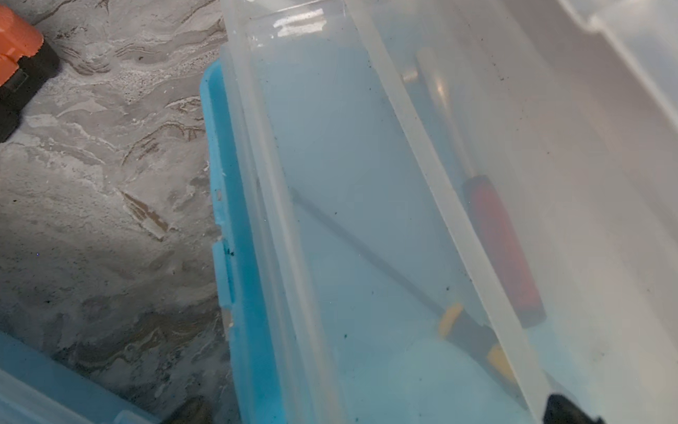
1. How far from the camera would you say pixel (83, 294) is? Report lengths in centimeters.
Maybe 26.5 cm.
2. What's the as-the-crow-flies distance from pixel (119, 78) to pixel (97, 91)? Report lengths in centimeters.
Estimated: 1.9 cm.
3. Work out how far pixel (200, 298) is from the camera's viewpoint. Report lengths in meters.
I'd estimate 0.256 m.
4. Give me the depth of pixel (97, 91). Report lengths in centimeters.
The camera is 31.4 cm from pixel (97, 91).
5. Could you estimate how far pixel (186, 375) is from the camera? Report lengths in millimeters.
Estimated at 243 mm.
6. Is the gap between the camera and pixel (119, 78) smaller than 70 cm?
yes
